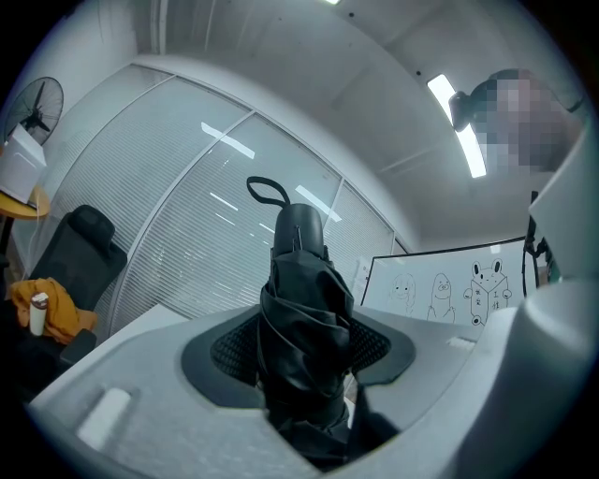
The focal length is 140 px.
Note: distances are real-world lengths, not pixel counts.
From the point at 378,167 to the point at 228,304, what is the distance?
8.034 feet

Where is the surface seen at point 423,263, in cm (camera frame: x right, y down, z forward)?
(87.3, 18.3, 79.5)

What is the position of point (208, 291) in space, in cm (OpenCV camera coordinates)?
(-54.5, 32.6, 73.6)

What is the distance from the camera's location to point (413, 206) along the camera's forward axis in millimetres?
2318

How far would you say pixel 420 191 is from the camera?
2.07 m

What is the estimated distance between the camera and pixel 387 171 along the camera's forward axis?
75.01 inches

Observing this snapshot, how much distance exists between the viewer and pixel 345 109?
62.43 inches

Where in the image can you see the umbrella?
[303, 328]

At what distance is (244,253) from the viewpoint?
0.88 m

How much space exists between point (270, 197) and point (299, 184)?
29.6 centimetres

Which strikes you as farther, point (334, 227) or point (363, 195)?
point (363, 195)

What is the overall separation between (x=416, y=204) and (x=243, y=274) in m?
3.28

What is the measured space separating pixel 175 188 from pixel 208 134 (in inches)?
19.72

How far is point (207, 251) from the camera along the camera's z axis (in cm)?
76.9

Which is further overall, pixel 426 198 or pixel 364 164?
pixel 426 198

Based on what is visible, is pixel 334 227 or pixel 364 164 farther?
pixel 364 164

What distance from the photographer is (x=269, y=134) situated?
1076mm

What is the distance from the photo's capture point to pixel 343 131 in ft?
5.22
